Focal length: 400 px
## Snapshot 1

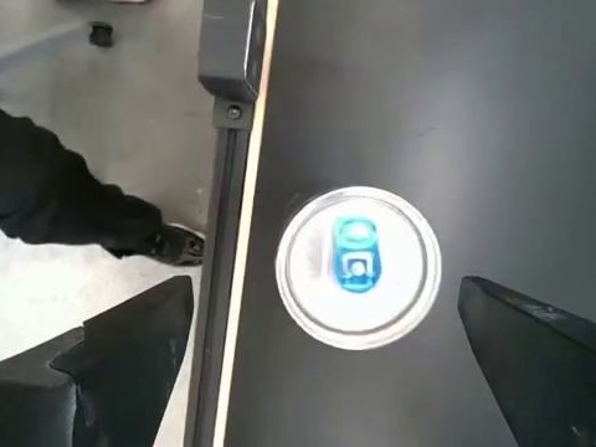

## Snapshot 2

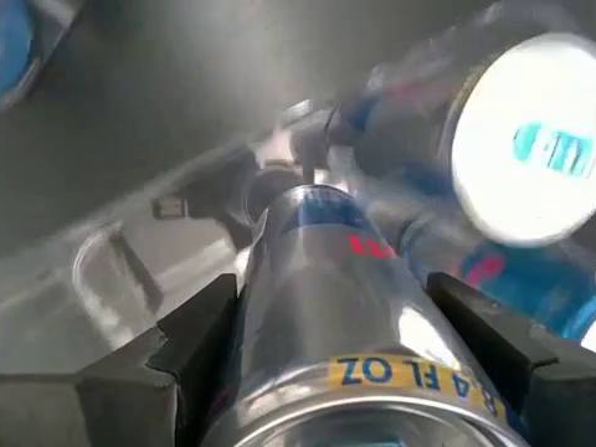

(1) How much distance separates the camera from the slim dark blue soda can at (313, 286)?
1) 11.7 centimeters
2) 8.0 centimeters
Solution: 2
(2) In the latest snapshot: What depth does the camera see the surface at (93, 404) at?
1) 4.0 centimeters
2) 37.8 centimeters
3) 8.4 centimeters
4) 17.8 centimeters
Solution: 1
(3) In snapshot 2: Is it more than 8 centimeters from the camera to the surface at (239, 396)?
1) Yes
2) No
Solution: 2
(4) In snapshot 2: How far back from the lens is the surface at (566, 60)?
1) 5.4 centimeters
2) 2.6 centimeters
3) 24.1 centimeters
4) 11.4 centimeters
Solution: 4
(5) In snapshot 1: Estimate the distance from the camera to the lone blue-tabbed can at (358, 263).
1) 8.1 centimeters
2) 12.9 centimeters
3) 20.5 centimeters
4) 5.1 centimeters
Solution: 2
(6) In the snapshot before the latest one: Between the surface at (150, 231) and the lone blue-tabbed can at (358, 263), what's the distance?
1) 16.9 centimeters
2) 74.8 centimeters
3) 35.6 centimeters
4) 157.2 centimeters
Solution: 2
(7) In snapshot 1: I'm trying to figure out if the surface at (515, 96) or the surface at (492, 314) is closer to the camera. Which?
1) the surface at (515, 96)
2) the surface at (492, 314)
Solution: 2
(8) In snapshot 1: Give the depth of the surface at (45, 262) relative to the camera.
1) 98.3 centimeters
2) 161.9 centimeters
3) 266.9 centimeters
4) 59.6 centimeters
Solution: 1
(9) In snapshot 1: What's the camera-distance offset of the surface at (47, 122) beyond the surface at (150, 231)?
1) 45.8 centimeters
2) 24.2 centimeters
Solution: 2
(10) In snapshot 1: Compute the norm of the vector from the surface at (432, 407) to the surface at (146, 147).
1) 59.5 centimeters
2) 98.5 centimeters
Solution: 2
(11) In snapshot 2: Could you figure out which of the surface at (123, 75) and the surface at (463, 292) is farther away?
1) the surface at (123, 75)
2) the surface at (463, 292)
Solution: 1
